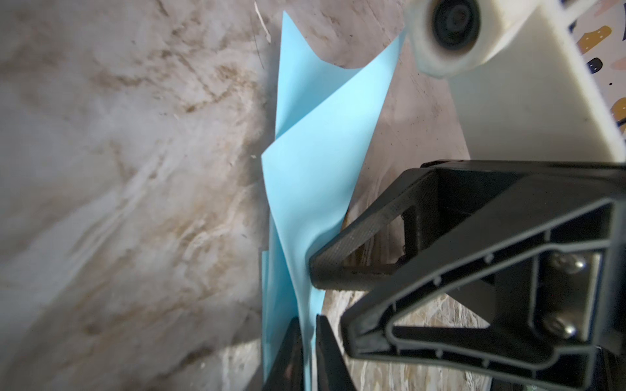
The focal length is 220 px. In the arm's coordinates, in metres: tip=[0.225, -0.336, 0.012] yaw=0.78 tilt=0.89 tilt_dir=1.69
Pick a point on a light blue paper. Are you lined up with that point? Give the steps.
Light blue paper: pixel (331, 99)
Where the gripper would land, going straight down: (306, 333)
Gap right in the image ≈ 0.004 m
Gap up in the image ≈ 0.098 m
Image right, in the arm's axes = (cos(yaw), sin(yaw)) = (cos(0.78), sin(0.78)) = (0.711, 0.703)
Image up, in the arm's axes = (-sin(yaw), cos(yaw)) = (-0.703, 0.711)
Move = gap right * image right + gap up * image up = 0.004 * (0.711, 0.703) + 0.098 * (-0.703, 0.711) = (-0.066, 0.072) m
Goal = tip + move = (0.225, -0.336) + (-0.066, 0.072) = (0.159, -0.264) m
Length of the move = sqrt((-0.066)^2 + 0.072^2) = 0.098 m
Lined up (within 0.02 m)? 0.098 >= 0.02, so no
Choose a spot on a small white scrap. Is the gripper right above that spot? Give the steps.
Small white scrap: pixel (268, 37)
Where the gripper would land, going straight down: (306, 333)
Gap right in the image ≈ -0.021 m
Gap up in the image ≈ 0.129 m
Image right, in the arm's axes = (cos(yaw), sin(yaw)) = (cos(0.78), sin(0.78)) = (0.711, 0.703)
Image up, in the arm's axes = (-sin(yaw), cos(yaw)) = (-0.703, 0.711)
Move = gap right * image right + gap up * image up = -0.021 * (0.711, 0.703) + 0.129 * (-0.703, 0.711) = (-0.106, 0.077) m
Goal = tip + move = (0.225, -0.336) + (-0.106, 0.077) = (0.119, -0.259) m
Length of the move = sqrt((-0.106)^2 + 0.077^2) = 0.131 m
Lined up (within 0.02 m)? 0.131 >= 0.02, so no
